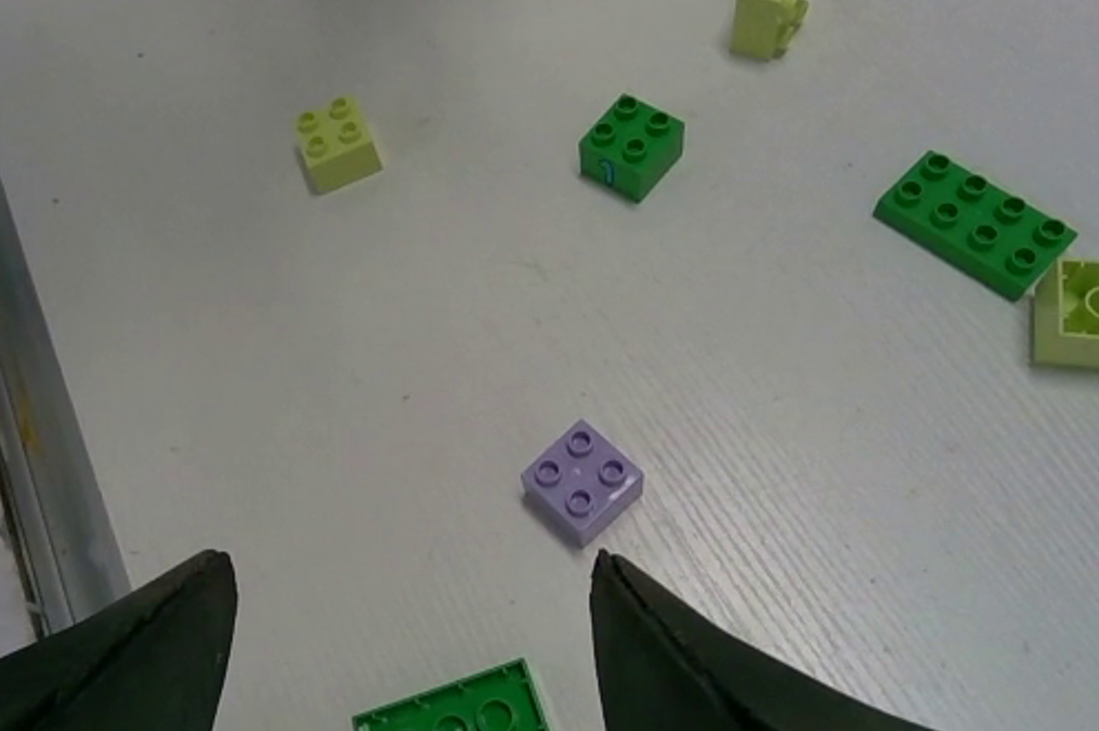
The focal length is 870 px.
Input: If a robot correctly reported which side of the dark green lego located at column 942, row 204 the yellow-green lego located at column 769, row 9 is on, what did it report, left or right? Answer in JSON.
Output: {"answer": "left"}
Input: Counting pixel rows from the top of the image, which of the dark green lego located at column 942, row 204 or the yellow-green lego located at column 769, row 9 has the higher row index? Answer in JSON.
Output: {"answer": "the dark green lego"}
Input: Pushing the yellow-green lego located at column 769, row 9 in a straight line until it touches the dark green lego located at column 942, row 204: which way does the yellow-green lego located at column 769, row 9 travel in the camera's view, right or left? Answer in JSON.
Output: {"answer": "right"}
